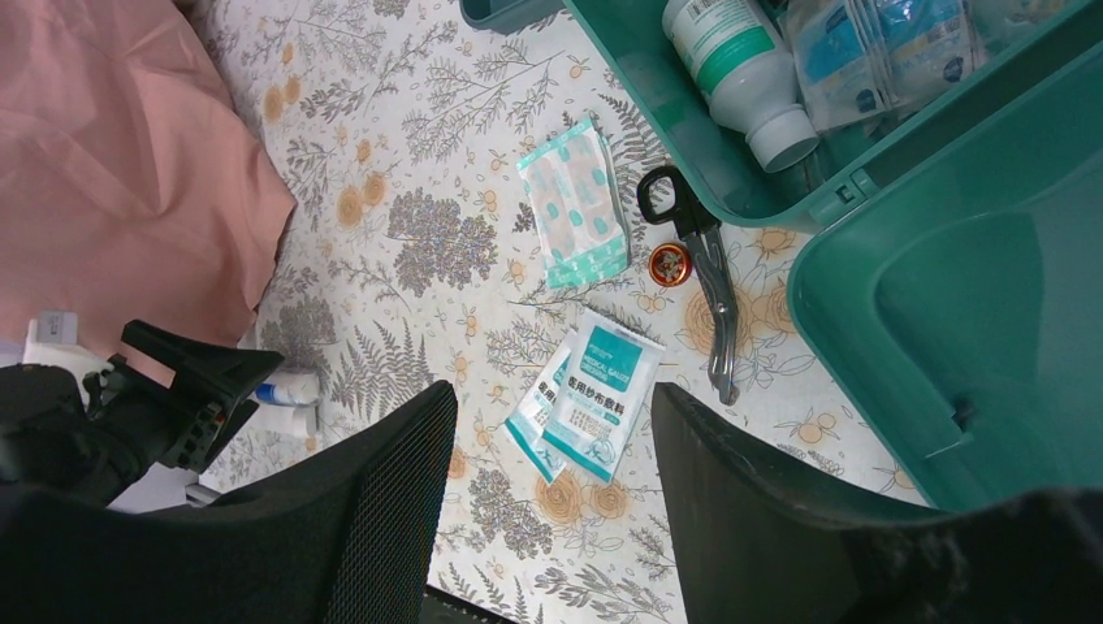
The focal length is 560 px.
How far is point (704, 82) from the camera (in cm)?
27.8
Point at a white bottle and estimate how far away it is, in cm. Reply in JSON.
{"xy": [722, 33], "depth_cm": 26.5}
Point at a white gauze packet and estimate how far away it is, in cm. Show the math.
Position in the image: (614, 358)
Endpoints: (565, 382), (638, 413)
Span in the image = sqrt((638 - 565)**2 + (413 - 382)**2) = 79 px
Real span ~ 5.4 cm
Distance = focal length * real span / span in the image = 560 * 5.4 / 79 = 38.3 cm
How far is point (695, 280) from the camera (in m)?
0.33
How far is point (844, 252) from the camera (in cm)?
17.9
